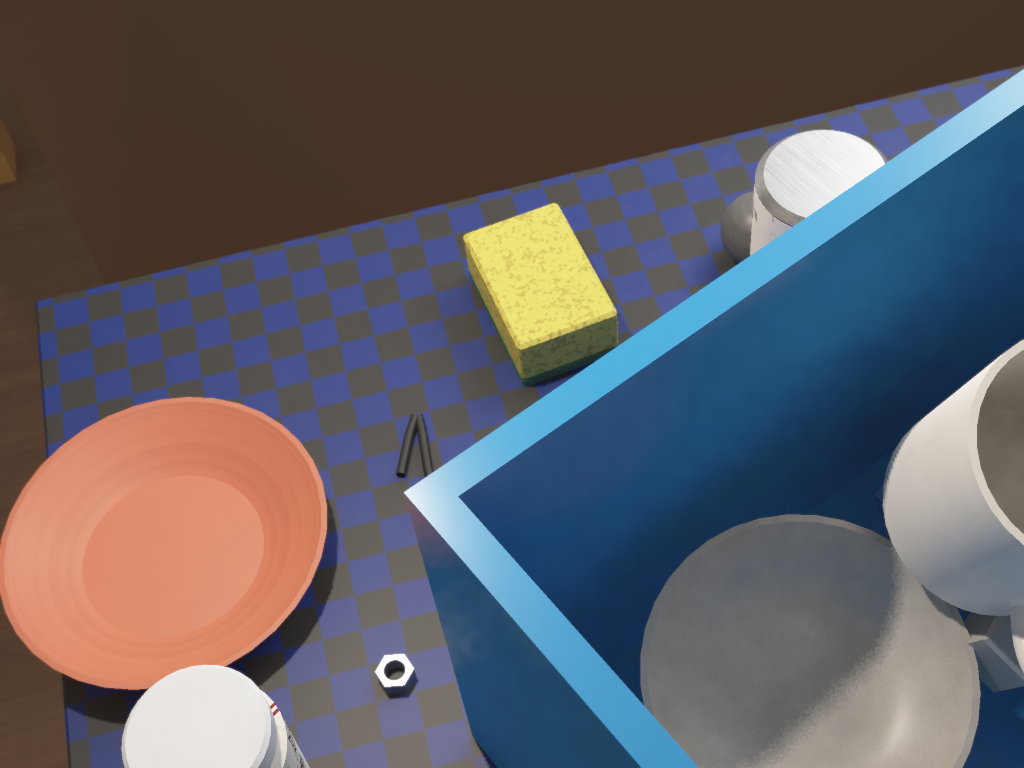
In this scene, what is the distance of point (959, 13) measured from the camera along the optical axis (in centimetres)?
117.1

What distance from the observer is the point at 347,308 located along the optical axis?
2.834ft

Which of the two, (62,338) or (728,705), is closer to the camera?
(728,705)

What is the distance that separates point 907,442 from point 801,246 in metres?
0.095

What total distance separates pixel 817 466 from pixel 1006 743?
0.490 feet

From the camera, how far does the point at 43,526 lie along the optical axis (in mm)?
779

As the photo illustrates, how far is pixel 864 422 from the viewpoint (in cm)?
72.7

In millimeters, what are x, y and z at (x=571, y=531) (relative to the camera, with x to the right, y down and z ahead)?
(23, 58, 604)

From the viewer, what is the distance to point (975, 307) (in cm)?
72.1

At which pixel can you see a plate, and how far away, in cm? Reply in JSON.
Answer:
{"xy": [162, 542], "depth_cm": 78.1}

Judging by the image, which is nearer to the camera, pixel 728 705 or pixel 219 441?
pixel 728 705

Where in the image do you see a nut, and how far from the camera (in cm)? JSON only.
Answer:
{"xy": [391, 664], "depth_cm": 73.0}

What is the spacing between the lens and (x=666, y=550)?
67.7cm

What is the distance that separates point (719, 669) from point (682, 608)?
0.031 metres

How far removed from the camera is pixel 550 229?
83.6 centimetres

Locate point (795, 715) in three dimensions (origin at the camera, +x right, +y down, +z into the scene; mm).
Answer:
(117, 136, 630)

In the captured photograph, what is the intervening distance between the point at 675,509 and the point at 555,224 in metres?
0.237

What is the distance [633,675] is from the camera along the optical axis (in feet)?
2.356

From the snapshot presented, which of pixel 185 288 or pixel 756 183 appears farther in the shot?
pixel 185 288
